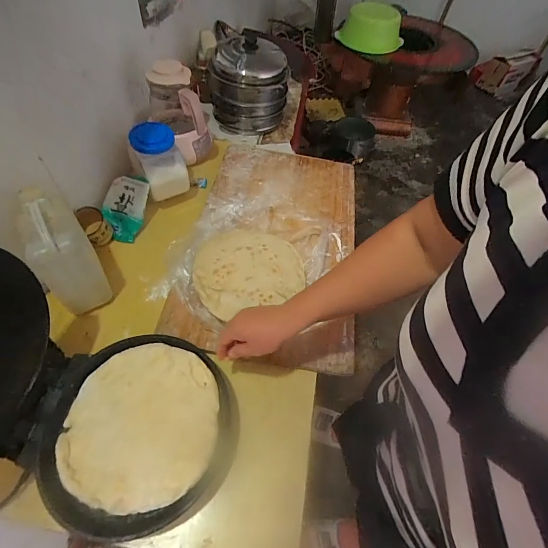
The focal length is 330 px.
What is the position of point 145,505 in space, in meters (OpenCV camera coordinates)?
(-0.184, 0.328, 0.497)

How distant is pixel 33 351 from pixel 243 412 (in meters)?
0.369

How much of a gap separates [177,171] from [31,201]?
377 mm

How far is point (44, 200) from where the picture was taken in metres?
0.569

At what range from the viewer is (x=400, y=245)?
44.2cm

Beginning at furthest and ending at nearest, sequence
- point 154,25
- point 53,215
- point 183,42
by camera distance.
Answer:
point 183,42 → point 154,25 → point 53,215

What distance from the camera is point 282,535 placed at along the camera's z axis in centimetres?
53.8

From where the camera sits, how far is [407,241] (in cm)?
43.7

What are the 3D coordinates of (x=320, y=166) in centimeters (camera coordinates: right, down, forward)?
(15.1, -35.2, 106.0)

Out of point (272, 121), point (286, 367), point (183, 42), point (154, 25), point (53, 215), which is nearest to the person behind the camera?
point (53, 215)

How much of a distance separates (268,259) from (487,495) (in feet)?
1.840

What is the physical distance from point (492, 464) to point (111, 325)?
2.211ft

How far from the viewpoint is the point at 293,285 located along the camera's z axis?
27.60 inches

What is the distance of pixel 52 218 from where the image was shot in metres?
0.571

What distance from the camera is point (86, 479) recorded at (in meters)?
0.507

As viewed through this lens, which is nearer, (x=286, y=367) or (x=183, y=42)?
(x=286, y=367)

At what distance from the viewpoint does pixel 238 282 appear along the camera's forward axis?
674 millimetres

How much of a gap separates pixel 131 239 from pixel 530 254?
32.15 inches

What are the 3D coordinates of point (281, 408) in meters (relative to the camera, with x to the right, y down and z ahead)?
(0.016, 0.259, 0.664)

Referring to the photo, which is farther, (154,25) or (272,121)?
(272,121)

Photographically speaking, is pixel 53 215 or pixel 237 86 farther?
pixel 237 86

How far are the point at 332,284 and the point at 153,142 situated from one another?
1.913ft

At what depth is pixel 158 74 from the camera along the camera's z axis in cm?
78.6
